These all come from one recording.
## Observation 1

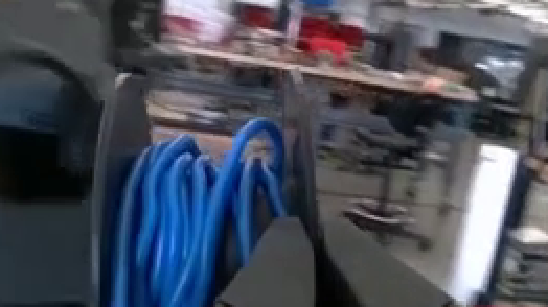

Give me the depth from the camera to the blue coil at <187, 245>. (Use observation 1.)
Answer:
0.1 meters
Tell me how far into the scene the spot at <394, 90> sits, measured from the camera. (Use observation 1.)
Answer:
4.8 meters
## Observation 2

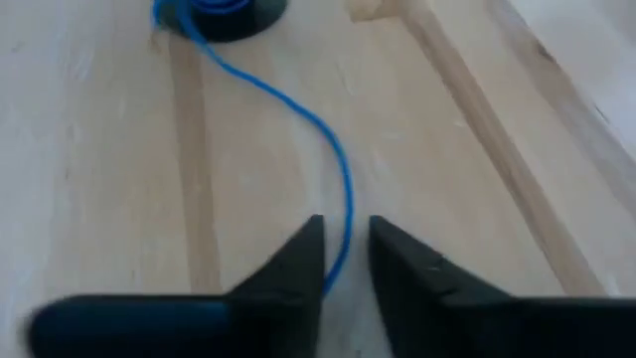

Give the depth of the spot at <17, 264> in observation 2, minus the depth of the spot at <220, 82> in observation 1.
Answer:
-5.0 meters
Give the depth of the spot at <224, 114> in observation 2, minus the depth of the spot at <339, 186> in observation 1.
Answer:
-5.1 meters
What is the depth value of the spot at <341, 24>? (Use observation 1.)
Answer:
5.5 meters
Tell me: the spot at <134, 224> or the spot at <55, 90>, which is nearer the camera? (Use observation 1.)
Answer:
The spot at <134, 224>
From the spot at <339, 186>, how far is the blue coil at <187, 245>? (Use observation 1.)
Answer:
5.1 meters
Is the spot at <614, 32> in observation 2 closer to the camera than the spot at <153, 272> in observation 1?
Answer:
No
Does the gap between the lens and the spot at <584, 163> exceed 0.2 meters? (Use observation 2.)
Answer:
No
